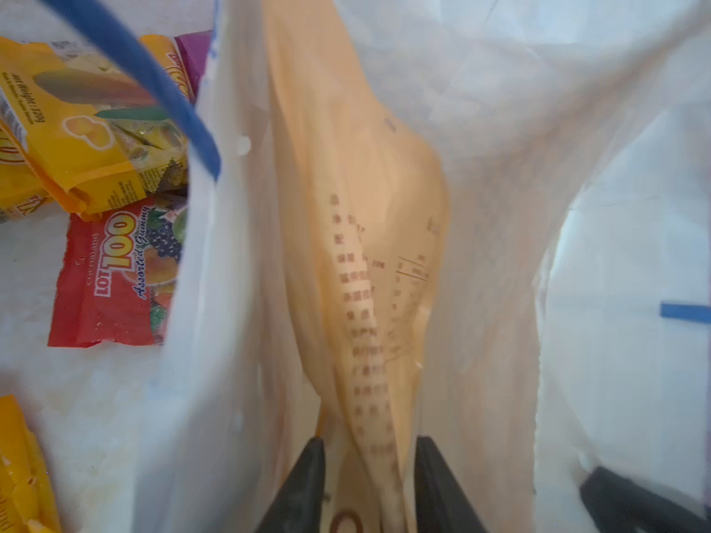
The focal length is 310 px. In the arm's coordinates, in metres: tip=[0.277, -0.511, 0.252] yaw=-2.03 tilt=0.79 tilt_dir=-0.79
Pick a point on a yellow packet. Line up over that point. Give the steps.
Yellow packet: at (10, 506)
Where the gripper would land: (290, 396)
Gap right in the picture ≈ -0.186 m
Gap up in the picture ≈ -0.060 m
Picture right, in the arm's axes = (cos(yaw), sin(yaw)) = (cos(-2.03), sin(-2.03)) = (-0.443, -0.896)
Picture up, in the arm's axes = (-sin(yaw), cos(yaw)) = (0.896, -0.443)
Move = gap right · picture right + gap up · picture up = -0.186 · (-0.443, -0.896) + (-0.060) · (0.896, -0.443) = (0.029, 0.193) m
New position = tip + move = (0.277, -0.511) + (0.029, 0.193) = (0.306, -0.318) m
Length of the move = √(0.029² + 0.193²) = 0.195 m
Lined up already (within 0.02 m)? 0.195 ≥ 0.02, so no
